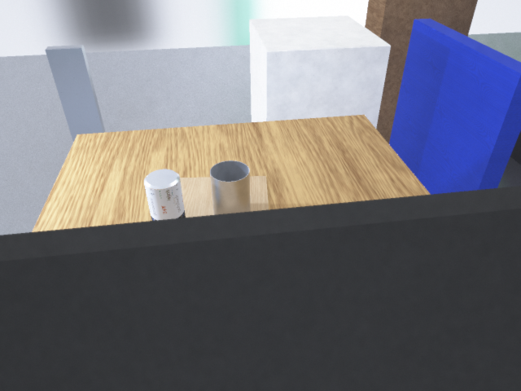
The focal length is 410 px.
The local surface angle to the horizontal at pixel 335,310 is 90°.
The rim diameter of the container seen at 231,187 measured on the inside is 76 mm.
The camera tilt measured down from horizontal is 36°.
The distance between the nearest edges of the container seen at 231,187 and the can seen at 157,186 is 59 mm.
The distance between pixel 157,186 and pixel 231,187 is 138 mm.
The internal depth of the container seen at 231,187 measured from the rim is 105 mm.
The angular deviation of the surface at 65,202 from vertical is 90°.
